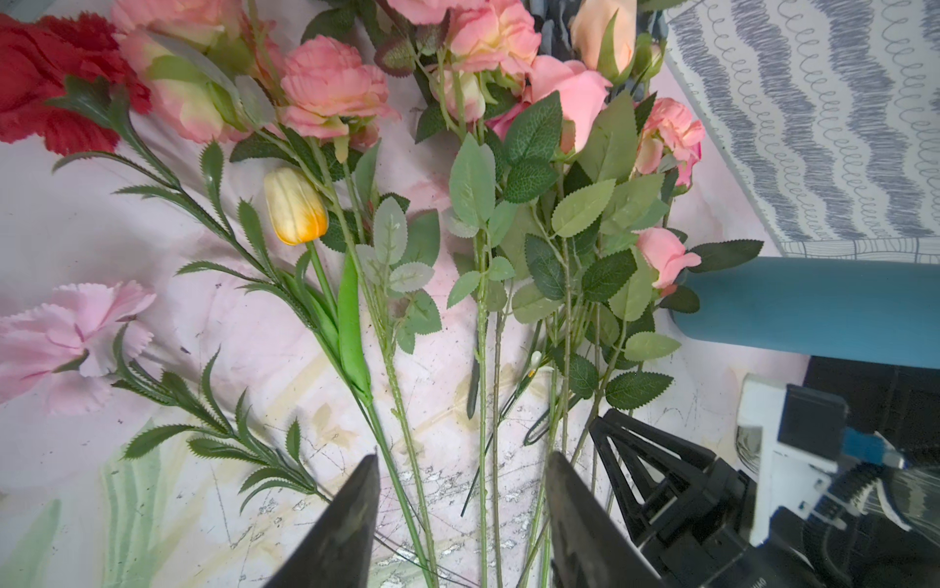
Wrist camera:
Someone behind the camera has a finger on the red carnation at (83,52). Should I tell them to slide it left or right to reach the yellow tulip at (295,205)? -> right
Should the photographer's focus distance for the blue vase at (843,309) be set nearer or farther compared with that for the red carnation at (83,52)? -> farther
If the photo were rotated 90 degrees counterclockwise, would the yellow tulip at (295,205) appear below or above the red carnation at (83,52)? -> above
